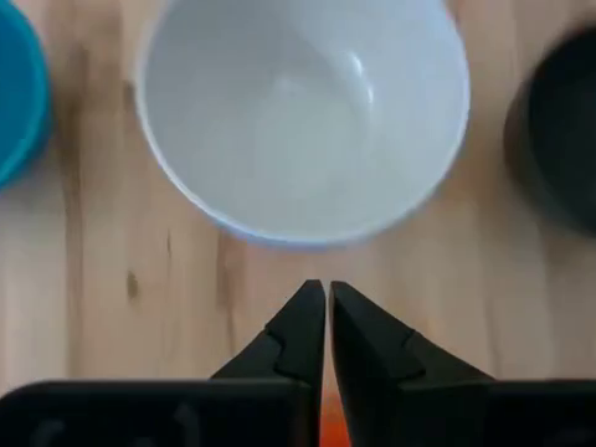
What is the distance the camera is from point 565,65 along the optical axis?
10.64 inches

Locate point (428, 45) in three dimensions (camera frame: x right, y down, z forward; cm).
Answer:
(6.5, -8.9, 20.1)

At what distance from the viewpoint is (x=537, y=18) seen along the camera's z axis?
0.327 metres

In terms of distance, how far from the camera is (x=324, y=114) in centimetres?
25.4

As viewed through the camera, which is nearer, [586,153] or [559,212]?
[559,212]

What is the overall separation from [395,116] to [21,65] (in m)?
0.246

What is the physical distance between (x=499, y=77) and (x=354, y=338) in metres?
0.316

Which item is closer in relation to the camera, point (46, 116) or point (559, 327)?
point (46, 116)

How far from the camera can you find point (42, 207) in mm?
292

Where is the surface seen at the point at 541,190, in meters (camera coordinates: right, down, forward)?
(0.144, -0.019, 0.238)

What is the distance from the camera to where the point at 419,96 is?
212mm

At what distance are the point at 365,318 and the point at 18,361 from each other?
0.990 ft

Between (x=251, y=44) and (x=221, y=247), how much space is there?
0.140m

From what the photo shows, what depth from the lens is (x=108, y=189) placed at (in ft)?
0.969

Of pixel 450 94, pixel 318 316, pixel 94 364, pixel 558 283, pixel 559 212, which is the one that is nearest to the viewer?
pixel 318 316

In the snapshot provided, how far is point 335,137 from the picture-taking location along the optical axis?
9.95 inches

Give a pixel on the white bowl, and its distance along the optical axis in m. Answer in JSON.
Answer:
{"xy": [303, 114], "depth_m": 0.254}

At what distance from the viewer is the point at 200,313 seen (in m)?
0.289
